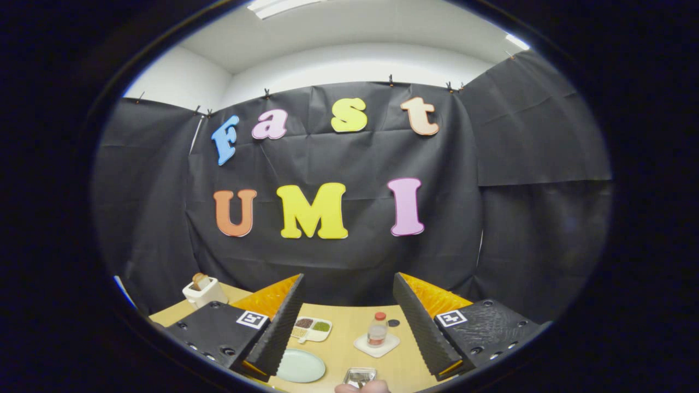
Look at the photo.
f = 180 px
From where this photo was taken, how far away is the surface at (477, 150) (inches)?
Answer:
30.7 inches
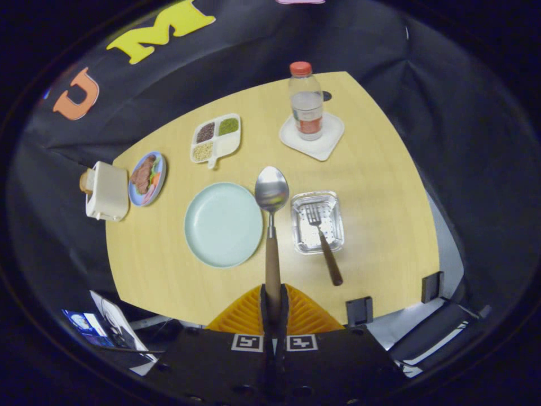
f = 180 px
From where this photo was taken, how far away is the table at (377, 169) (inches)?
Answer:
13.1 inches
